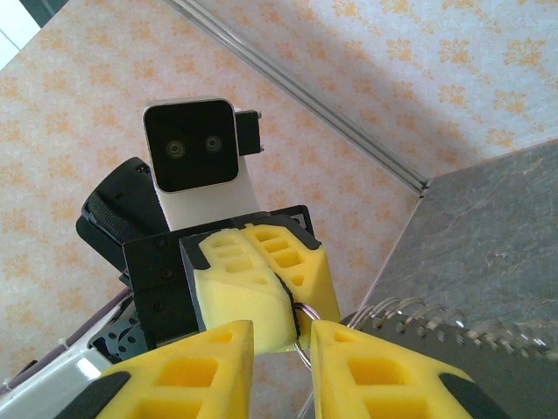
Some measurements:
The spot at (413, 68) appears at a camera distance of 60.8 centimeters.
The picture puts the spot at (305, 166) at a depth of 85.7 centimeters.
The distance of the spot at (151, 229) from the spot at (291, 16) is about 59.3 centimeters.
